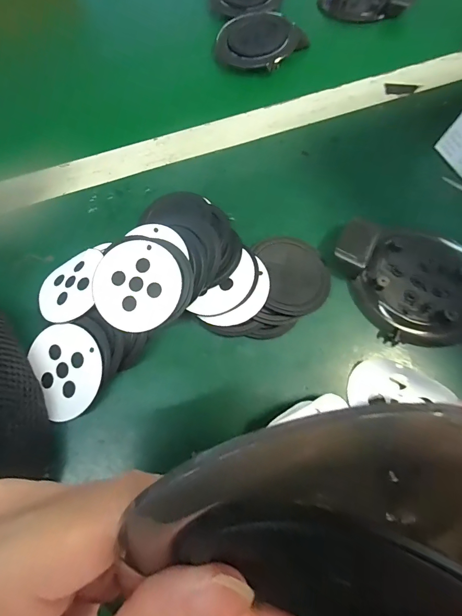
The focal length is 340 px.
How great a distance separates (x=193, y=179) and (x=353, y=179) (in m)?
0.138

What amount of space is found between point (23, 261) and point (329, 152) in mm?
287

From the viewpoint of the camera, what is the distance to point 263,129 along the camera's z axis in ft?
1.017

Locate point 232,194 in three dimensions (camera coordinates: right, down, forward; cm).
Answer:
(0.1, -10.3, 29.2)

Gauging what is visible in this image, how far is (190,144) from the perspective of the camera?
30.0 cm

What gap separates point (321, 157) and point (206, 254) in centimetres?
15.4

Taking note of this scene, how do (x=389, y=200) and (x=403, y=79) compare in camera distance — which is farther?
(x=403, y=79)

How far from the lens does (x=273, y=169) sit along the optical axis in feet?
0.982

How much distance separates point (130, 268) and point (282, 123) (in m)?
0.212

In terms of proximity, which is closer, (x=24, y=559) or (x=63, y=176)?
(x=24, y=559)

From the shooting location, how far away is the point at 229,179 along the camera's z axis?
294 mm

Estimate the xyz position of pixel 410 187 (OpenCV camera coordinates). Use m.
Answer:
(0.147, -0.105, 0.299)

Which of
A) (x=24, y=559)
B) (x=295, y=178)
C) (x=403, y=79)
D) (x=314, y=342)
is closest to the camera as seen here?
(x=24, y=559)

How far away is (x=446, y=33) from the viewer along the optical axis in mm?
375

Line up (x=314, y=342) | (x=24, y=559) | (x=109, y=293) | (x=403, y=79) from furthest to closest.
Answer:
(x=403, y=79) > (x=314, y=342) > (x=109, y=293) > (x=24, y=559)

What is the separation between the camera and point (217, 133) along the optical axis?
0.998 feet

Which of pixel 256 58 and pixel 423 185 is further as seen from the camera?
pixel 256 58

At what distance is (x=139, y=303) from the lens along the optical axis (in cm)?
22.7

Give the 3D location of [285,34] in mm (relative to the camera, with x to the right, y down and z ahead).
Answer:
(62, -302, 333)

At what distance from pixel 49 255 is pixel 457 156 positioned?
0.356 metres

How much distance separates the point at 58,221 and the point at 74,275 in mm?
71

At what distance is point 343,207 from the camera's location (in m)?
0.290

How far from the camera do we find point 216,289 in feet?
0.824
